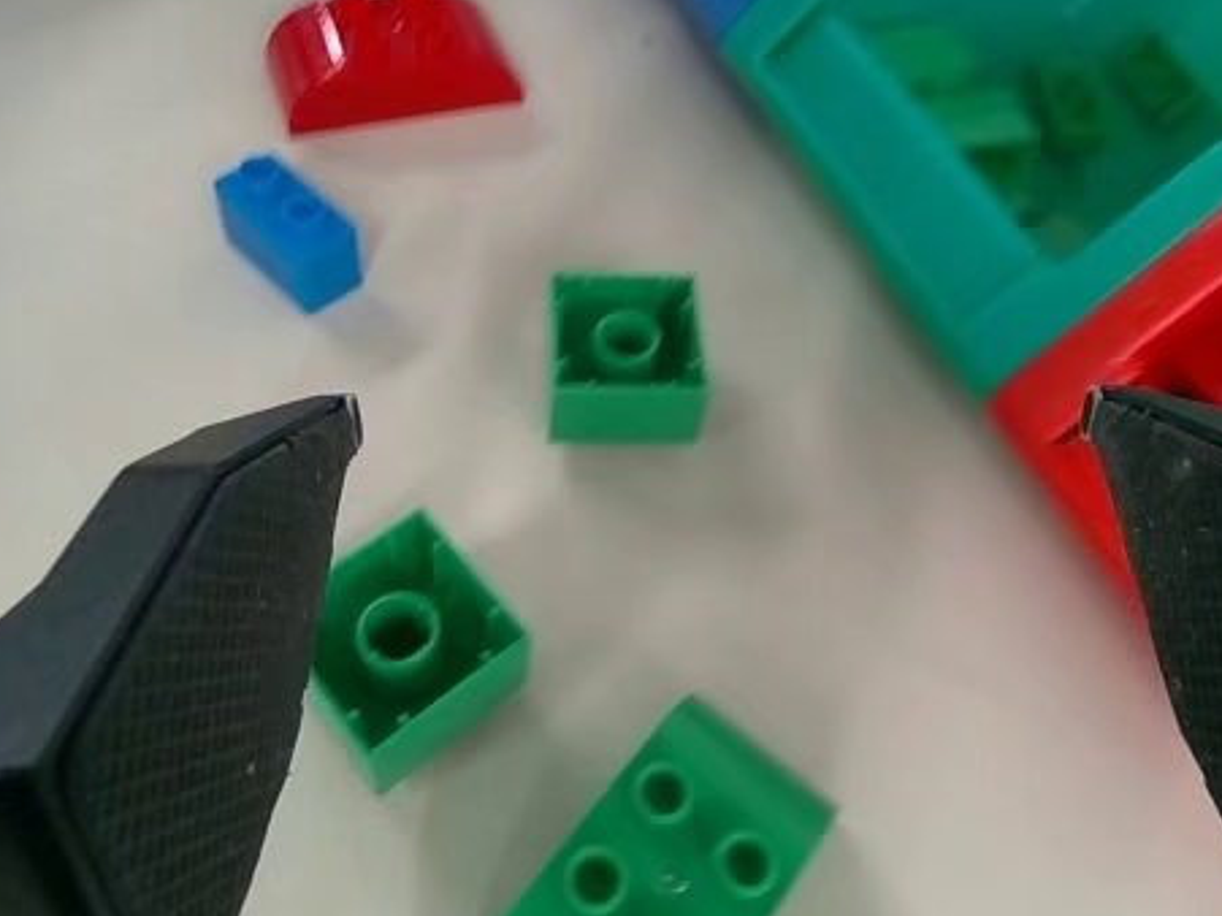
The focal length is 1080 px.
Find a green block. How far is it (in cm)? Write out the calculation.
Pixel: (418, 649)
Opposite edges: (321, 706), (485, 586)
Size in the image = √((485 − 321)² + (706 − 586)²) = 203 px
True size ≈ 3.0 cm
Depth = focal length × true size ÷ size in the image = 1080 × 3.0 ÷ 203 = 16.0 cm
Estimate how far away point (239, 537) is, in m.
0.075
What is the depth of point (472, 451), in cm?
21.6
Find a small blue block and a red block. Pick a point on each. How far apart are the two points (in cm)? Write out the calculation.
Small blue block: pixel (288, 229), depth ≈ 22.2 cm
Red block: pixel (359, 58), depth ≈ 26.1 cm
Offset across the image ≈ 4.6 cm
Depth offset = 26.1 − 22.2 = 3.9 cm
Distance = √(offset across the image² + depth offset²) = √(4.6² + 3.9²) = 6.0 cm
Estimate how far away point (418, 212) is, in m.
0.255
